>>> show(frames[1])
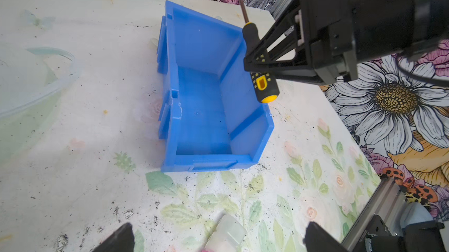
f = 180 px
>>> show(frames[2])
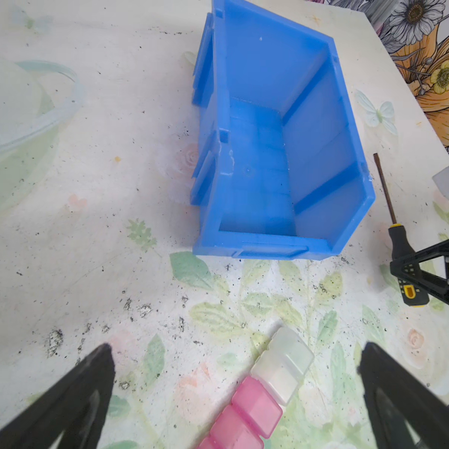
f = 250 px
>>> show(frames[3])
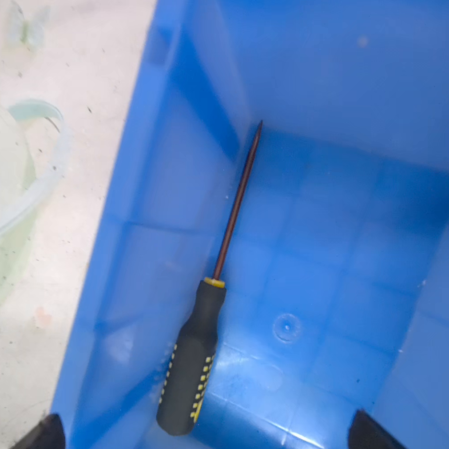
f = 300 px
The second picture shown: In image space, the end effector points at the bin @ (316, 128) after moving up.
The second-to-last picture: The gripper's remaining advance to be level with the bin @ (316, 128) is 251 mm.
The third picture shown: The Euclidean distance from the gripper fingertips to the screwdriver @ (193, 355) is 93 mm.
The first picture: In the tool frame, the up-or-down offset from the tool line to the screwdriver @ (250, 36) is 93 mm up.
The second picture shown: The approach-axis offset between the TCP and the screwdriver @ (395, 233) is 219 mm.
